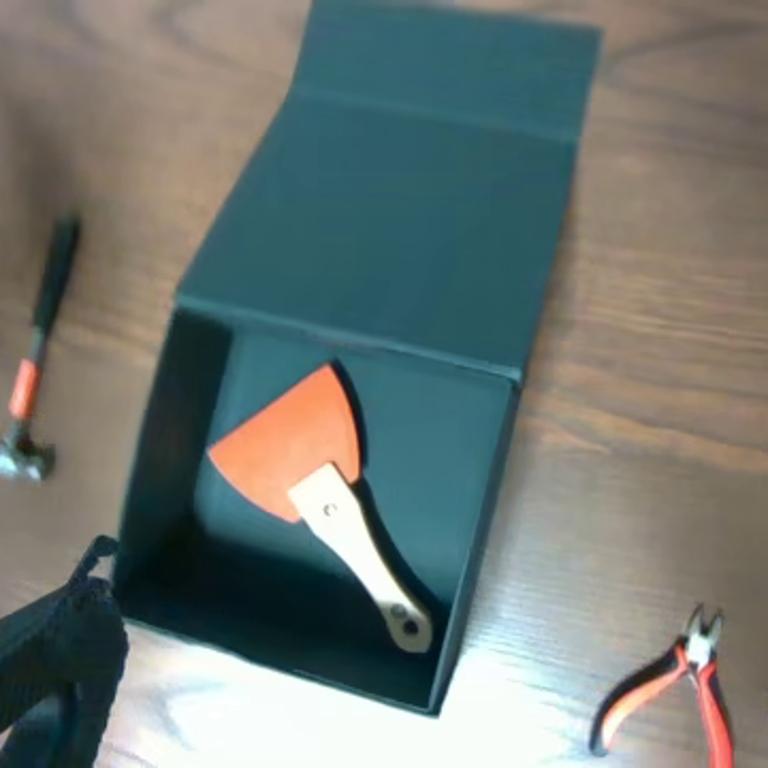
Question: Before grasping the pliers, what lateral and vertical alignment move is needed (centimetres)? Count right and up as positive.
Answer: (14.4, -25.2)

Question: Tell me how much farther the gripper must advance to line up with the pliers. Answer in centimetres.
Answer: 23.6

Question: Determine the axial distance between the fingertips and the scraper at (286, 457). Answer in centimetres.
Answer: 30.8

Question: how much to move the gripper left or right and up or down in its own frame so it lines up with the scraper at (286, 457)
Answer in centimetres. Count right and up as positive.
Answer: (-10.5, -15.7)

